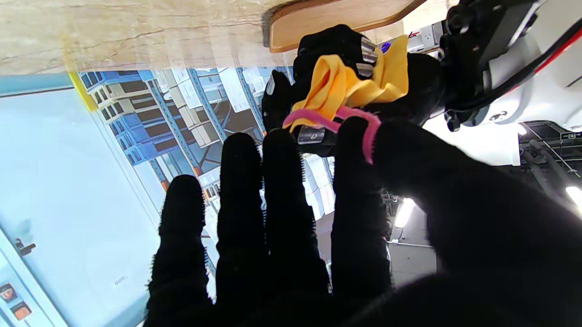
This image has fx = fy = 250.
What distance separates the spot at x=245, y=158 from the camera in centimeters?
11.6 centimeters
With the spot at x=280, y=165 as zero, what's the depth of the spot at x=119, y=179 in centimeters?
30.5 centimeters
Work out how far the spot at x=187, y=305 is from the spot at x=280, y=165. (Unit: centimeters)
6.6 centimeters
Give me the depth of the spot at x=96, y=181. (Unit: centimeters)
39.8 centimeters
Which is the more faraway one, the spot at x=314, y=202 or the spot at x=187, y=305?
the spot at x=314, y=202
How far from the camera would you say the spot at x=111, y=30 is in centimeters?
29.4 centimeters
For the log: distance between the spot at x=119, y=179 and the spot at x=111, y=30 in centimeters?
24.0 centimeters
From the spot at x=245, y=158, how far is the spot at x=96, y=181 in centimeters?
40.9 centimeters
